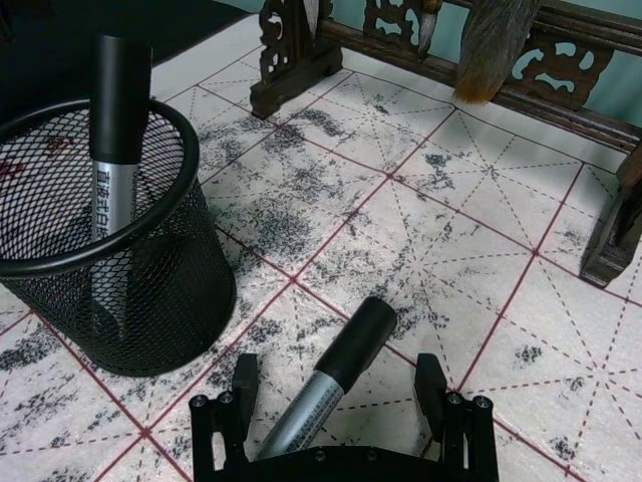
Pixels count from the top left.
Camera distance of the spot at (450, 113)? Around 309 mm
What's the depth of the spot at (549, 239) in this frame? Around 233 mm
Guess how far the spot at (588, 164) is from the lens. Around 273 mm
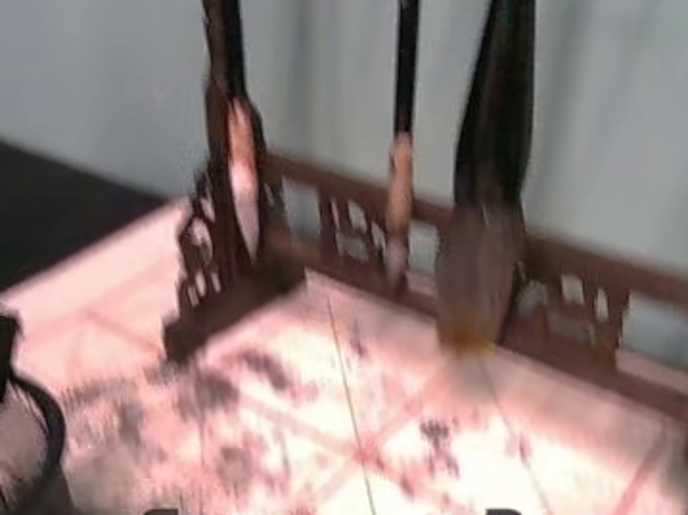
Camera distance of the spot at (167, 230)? Around 516 mm
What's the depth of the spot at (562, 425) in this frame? Around 349 mm
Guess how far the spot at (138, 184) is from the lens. Around 582 mm
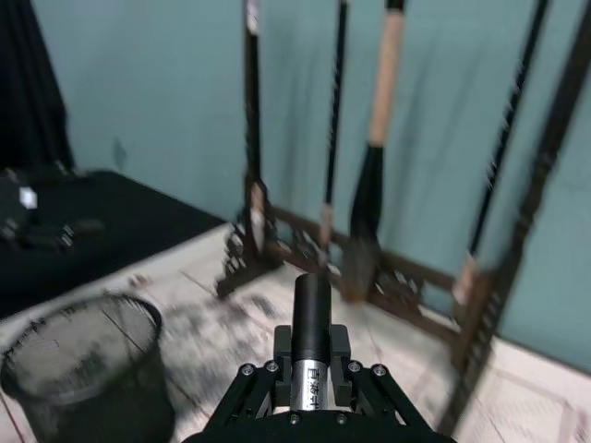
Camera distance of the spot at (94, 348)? Around 264 mm
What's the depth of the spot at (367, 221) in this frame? Around 277 mm
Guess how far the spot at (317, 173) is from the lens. Around 457 mm
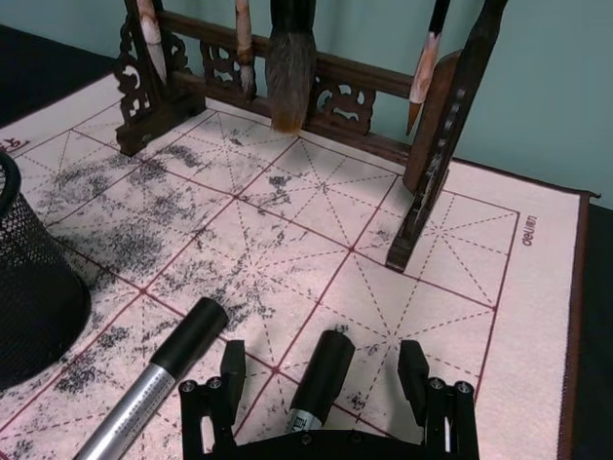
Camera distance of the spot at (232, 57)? Around 280 mm
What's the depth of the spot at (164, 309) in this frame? Around 235 mm
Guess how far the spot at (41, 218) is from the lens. Around 285 mm
